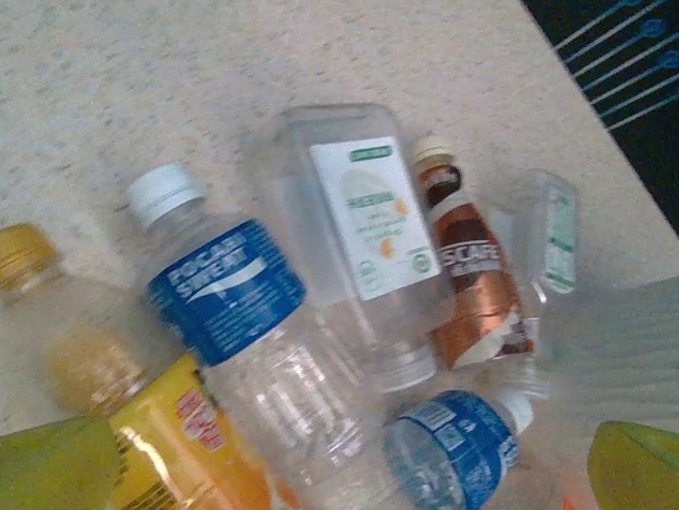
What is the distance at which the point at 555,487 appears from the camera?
11.40 inches

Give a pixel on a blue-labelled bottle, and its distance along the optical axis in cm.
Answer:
[228, 293], 20.3 cm

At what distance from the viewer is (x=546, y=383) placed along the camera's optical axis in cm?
32.1

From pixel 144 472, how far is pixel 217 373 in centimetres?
5.0

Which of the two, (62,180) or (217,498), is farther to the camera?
(62,180)

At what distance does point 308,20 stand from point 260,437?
0.28 metres

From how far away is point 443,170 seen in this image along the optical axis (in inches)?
13.09

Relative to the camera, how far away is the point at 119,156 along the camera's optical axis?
255 mm

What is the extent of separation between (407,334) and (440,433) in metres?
0.06

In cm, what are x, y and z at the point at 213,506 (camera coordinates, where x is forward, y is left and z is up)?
(18.3, 4.9, -9.8)

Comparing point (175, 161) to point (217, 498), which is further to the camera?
point (175, 161)

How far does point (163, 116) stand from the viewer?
0.27 m

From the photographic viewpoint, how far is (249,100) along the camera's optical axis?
0.30 m

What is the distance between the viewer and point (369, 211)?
26.7 cm

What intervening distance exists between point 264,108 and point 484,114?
0.22 metres

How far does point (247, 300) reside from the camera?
8.10 inches

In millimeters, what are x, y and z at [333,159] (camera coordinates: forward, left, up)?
(261, 3, 52)

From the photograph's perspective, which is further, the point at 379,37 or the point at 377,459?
the point at 379,37
